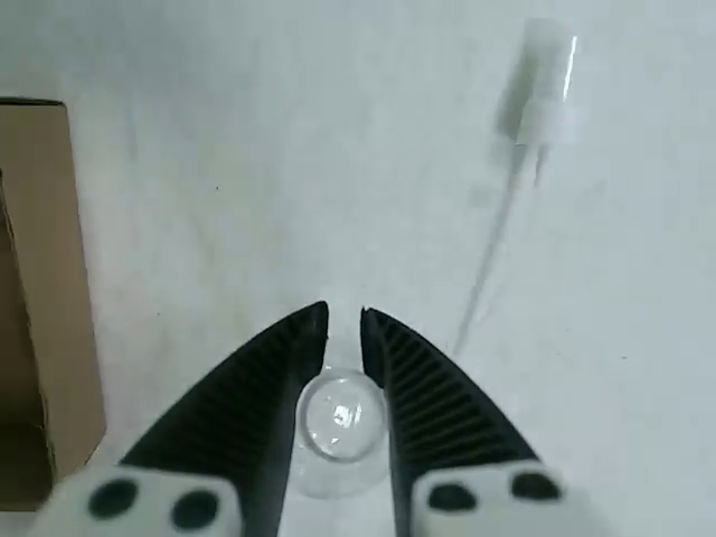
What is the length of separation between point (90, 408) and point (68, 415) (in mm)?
16

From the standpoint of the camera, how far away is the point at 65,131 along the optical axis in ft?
0.672

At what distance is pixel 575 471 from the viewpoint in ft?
0.850

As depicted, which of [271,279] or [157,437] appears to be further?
[271,279]

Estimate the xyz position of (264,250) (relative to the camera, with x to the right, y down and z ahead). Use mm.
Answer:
(-46, -8, 223)

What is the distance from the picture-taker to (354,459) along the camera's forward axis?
0.253 metres

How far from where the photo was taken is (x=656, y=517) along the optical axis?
26.9cm

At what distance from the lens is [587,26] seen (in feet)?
0.686

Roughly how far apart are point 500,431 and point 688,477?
235 millimetres

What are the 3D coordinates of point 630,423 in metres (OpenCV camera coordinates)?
(0.131, 0.077, 0.254)

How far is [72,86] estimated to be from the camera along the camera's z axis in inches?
8.05

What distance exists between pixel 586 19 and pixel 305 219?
0.143 meters

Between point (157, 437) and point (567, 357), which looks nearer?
point (157, 437)

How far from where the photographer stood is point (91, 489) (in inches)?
2.97

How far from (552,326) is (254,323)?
14.0 centimetres

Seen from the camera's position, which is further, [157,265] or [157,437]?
[157,265]

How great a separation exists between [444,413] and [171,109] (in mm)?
174

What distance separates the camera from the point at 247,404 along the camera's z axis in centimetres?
10.0

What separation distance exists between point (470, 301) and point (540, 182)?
0.061m

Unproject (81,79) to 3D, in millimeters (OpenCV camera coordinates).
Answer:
(-116, -76, 204)

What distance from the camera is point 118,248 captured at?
22.0 cm
